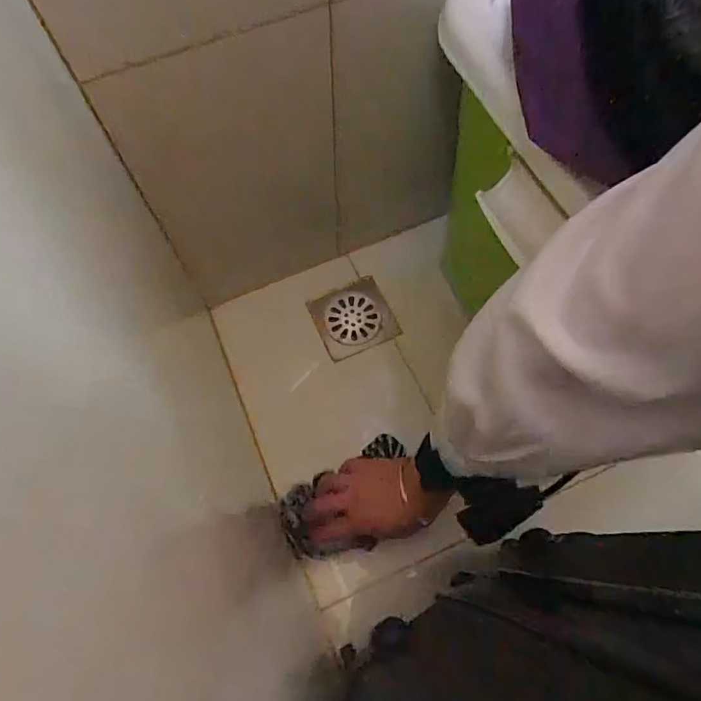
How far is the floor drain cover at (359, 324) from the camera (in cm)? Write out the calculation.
Endpoints: (318, 334), (388, 303)
Physical size ≈ 10.1 cm
Size in the image = sqrt((388 - 318)^2 + (334 - 303)^2) = 77 px
Focal length ≈ 490 px
Depth = focal length * physical size / size in the image = 490 * 10.1 / 77 = 64.3 cm
